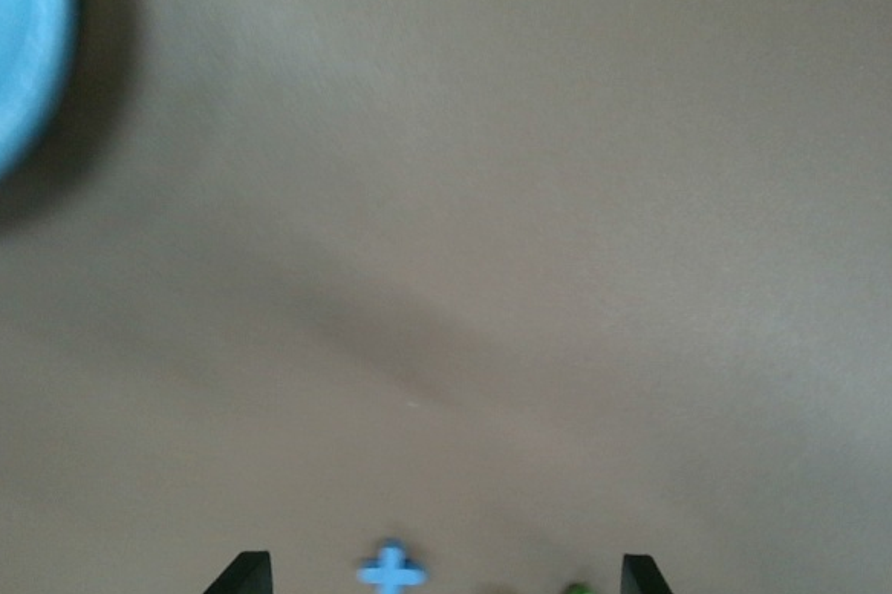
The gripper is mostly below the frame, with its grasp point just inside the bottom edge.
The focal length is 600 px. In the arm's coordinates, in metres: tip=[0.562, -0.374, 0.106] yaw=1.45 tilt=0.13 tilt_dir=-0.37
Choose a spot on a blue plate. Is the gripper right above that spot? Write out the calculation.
Blue plate: at (31, 20)
Where the gripper would land: (469, 447)
Offset right in the image ≈ -0.162 m
Offset up in the image ≈ 0.178 m
Image right, in the arm's axes = (cos(yaw), sin(yaw)) = (cos(1.45), sin(1.45)) = (0.121, 0.993)
Image up, in the arm's axes = (-sin(yaw), cos(yaw)) = (-0.993, 0.121)
Move = offset right · image right + offset up · image up = -0.162 · (0.121, 0.993) + 0.178 · (-0.993, 0.121) = (-0.196, -0.139) m
Goal = tip + move = (0.562, -0.374) + (-0.196, -0.139) = (0.366, -0.513) m
Length of the move = √((-0.196)² + (-0.139)²) = 0.240 m
Lined up (within 0.02 m)? 0.240 ≥ 0.02, so no
